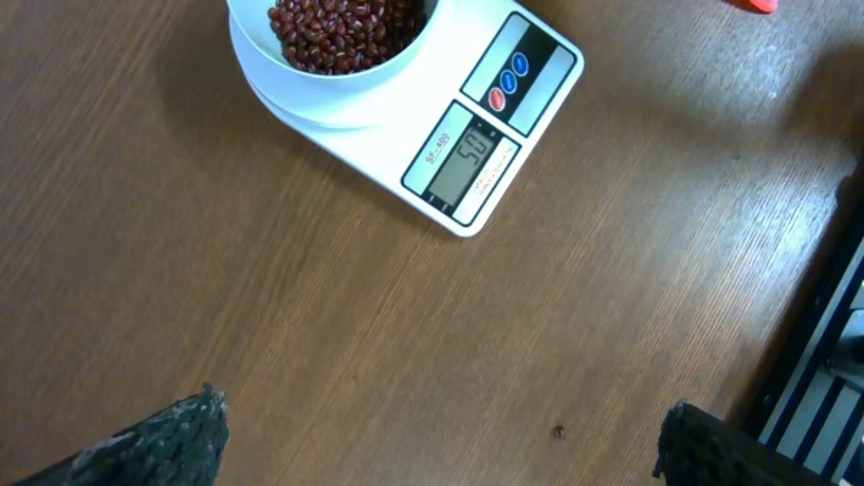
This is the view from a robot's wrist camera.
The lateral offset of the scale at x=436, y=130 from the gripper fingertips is 0.010 metres to the left.
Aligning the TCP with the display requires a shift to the right.
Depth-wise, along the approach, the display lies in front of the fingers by 0.240 metres.
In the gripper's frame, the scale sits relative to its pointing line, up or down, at 0.013 metres up.
